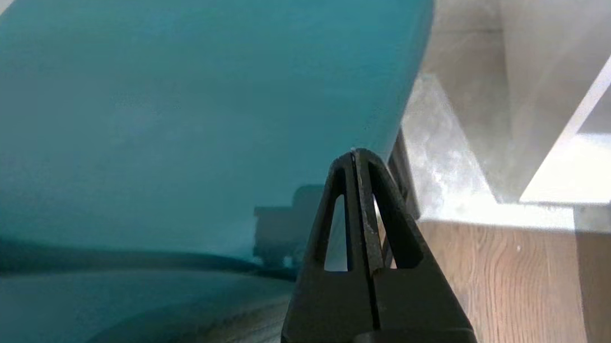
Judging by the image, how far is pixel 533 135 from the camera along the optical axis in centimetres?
60.6

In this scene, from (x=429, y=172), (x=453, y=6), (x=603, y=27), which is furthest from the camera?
(x=453, y=6)

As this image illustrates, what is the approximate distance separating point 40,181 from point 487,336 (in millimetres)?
705

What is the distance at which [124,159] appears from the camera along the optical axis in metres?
0.251

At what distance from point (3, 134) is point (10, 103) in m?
0.029

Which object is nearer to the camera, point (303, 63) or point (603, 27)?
point (303, 63)

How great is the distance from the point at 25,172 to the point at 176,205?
0.419 feet

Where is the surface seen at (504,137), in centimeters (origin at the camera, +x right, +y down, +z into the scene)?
(46.8, -8.0, 82.3)

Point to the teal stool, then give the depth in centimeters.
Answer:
(190, 112), 25.8 centimeters

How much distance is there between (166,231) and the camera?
0.220 m

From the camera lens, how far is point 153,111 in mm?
265

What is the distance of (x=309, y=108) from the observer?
23.8cm

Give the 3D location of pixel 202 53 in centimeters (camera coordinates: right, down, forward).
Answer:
(-7.8, -9.0, 28.2)

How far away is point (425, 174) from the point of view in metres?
0.827

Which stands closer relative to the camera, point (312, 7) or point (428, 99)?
point (312, 7)

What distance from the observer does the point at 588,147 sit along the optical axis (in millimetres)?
642

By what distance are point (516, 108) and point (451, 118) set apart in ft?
0.569

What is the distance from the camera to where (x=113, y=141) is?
26.1 centimetres
